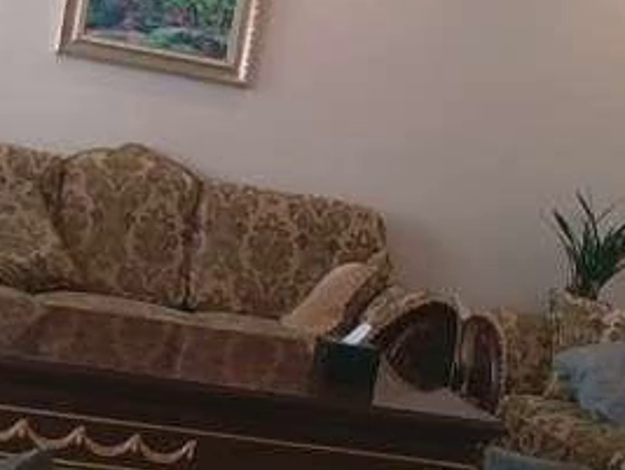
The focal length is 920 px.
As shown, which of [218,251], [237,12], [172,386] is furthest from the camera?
[237,12]

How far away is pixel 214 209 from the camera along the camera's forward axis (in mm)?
3568

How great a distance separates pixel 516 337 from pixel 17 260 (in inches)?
66.08

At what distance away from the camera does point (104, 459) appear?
1746 mm

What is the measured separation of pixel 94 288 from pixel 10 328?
1.46 meters

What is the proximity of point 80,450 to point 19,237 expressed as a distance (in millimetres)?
1619

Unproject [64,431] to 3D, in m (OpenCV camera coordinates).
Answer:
(-0.477, 0.378, 1.723)

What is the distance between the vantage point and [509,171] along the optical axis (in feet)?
13.54

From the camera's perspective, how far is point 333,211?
3.66m

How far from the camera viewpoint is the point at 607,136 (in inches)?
166.27

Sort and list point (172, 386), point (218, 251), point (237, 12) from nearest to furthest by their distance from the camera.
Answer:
point (172, 386) < point (218, 251) < point (237, 12)

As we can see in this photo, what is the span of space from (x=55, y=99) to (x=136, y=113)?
13.30 inches

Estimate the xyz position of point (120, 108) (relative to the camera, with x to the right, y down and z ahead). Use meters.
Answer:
(-0.793, -0.521, 3.750)

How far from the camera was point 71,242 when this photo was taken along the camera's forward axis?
340.2 centimetres

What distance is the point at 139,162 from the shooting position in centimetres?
356.6

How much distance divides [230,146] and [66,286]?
38.13 inches

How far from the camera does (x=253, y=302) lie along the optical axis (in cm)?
352.1

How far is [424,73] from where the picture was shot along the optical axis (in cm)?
402.4

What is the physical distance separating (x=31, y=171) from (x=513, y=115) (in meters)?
2.08

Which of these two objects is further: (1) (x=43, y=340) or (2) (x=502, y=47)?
(2) (x=502, y=47)

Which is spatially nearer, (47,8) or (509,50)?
(47,8)

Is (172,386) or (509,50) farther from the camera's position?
(509,50)

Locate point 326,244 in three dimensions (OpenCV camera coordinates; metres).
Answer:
(0.049, 0.038, 3.613)
